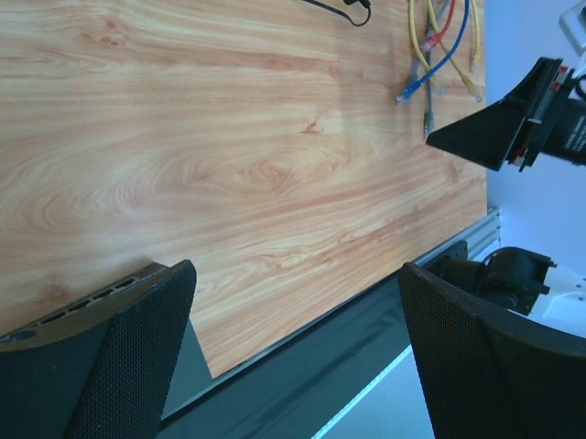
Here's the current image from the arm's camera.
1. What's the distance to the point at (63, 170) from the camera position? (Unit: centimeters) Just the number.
22.0
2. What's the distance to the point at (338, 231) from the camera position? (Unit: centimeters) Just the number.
41.2
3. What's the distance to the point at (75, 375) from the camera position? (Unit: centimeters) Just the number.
7.1
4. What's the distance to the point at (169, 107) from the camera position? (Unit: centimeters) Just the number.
26.5
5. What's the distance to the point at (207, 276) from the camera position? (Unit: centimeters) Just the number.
29.6
